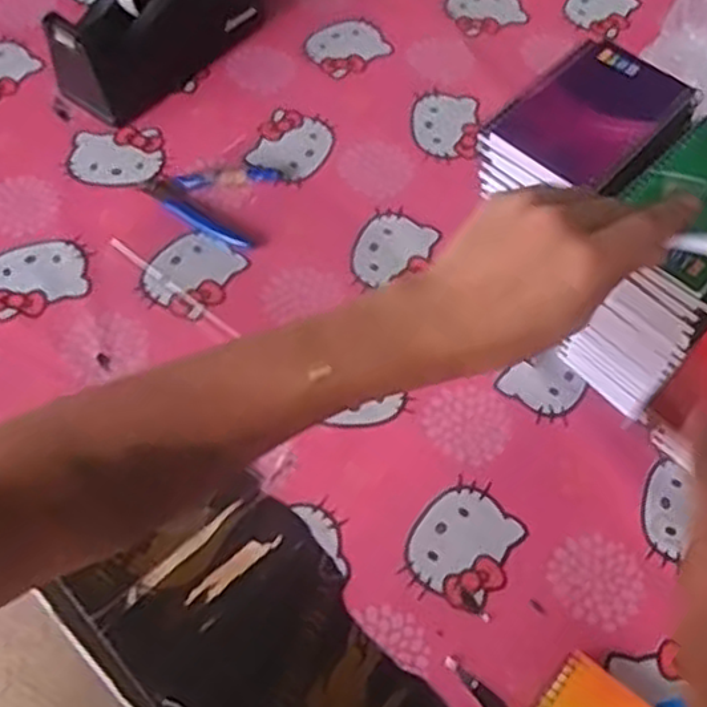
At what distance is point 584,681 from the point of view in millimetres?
554

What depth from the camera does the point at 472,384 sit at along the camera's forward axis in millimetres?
684

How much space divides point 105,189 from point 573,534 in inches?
19.84

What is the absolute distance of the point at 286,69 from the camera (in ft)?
2.872

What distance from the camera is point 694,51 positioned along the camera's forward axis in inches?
30.00

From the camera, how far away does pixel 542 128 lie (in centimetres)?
57.3

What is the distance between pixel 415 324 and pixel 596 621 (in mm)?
296

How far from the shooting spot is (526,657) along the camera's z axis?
58.2 cm

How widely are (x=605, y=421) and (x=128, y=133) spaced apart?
19.98 inches

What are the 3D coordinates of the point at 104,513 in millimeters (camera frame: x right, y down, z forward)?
(-107, 71, 414)

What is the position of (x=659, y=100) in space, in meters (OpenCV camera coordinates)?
(0.214, -0.175, 0.579)

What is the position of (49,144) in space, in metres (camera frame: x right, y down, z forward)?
(-0.270, -0.193, 0.849)

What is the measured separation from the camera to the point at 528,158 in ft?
1.870

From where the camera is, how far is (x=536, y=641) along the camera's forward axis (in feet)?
1.923

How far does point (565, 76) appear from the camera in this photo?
1.943 feet

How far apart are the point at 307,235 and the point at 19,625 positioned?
101.2cm
